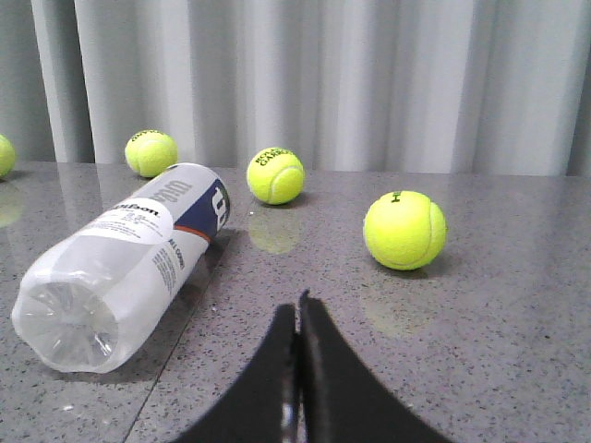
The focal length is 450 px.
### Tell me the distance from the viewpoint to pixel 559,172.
Estimated at 67.6 centimeters.

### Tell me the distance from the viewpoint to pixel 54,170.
Estimated at 68.1 centimeters.

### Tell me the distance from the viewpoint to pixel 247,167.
Estimated at 73.9 centimeters.

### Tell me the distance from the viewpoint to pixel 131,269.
Estimated at 25.4 centimeters.

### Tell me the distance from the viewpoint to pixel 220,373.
Estimated at 26.0 centimeters.

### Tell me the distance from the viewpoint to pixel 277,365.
Estimated at 8.3 centimeters.

